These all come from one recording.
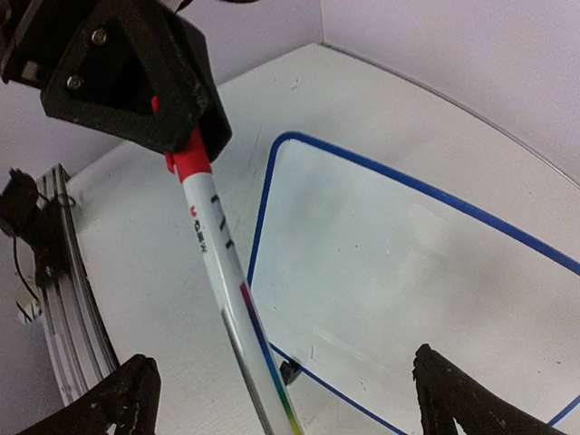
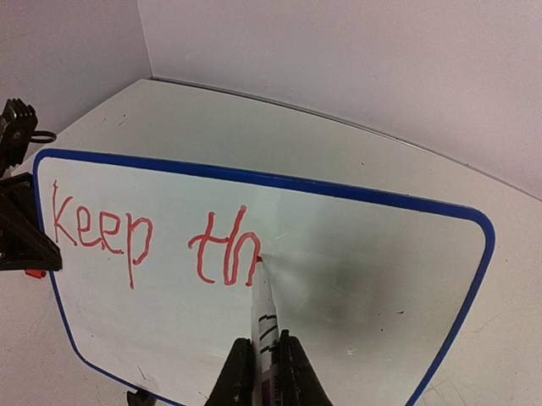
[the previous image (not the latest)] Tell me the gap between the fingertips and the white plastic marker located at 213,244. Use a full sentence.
The white plastic marker located at 213,244 is located 4.9 cm from the end effector's fingertips.
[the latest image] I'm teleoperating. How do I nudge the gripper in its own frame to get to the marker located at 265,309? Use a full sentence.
In the tool frame, the marker located at 265,309 is offset from the fingertips by 0.2 cm to the left, 0.5 cm up and 1.6 cm forward.
